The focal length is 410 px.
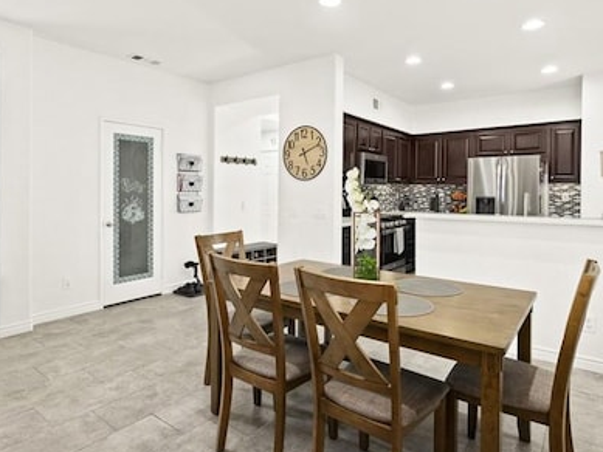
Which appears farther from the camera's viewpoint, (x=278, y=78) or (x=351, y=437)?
(x=278, y=78)

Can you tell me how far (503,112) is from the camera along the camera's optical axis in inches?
235

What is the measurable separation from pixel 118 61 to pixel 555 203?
19.7ft

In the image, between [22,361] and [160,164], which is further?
[160,164]

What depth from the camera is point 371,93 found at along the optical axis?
5425 millimetres

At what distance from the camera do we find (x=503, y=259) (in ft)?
10.9

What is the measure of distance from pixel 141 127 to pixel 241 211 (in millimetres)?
1878

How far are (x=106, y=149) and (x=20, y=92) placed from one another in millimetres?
1036

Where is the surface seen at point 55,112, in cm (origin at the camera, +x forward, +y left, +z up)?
(391, 246, 115)

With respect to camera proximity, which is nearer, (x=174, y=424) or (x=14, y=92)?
(x=174, y=424)

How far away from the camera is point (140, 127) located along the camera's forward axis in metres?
4.64

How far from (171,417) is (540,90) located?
5.98 m

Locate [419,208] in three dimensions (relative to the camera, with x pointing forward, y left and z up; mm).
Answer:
(6954, -1986, 341)

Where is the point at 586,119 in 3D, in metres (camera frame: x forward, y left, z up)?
(4.95, -3.48, 1.32)

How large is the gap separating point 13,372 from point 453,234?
3.49 m

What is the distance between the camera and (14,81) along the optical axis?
11.2 feet

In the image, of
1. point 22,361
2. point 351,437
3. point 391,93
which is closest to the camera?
point 351,437

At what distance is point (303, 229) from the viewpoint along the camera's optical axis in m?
4.45

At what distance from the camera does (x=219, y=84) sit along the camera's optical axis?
5235mm

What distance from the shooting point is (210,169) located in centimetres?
544

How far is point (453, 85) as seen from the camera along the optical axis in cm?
544

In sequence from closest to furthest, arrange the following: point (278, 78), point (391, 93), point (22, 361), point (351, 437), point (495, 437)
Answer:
point (495, 437)
point (351, 437)
point (22, 361)
point (278, 78)
point (391, 93)

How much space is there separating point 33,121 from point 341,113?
3044 millimetres
